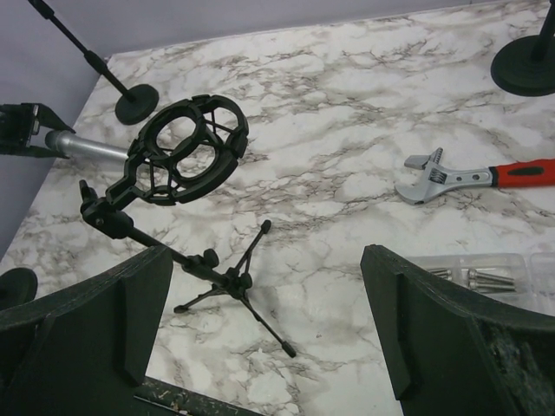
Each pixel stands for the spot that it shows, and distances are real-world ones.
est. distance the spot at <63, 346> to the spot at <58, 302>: 0.014 m.
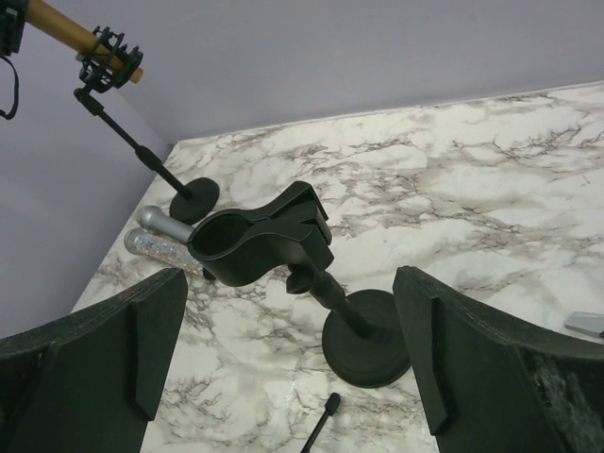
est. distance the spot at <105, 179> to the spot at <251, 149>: 0.336 m.
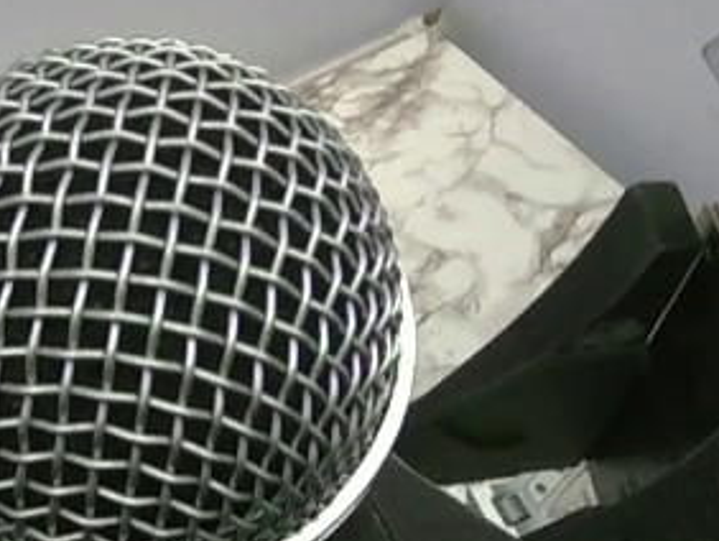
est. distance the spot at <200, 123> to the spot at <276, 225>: 0.011 m.
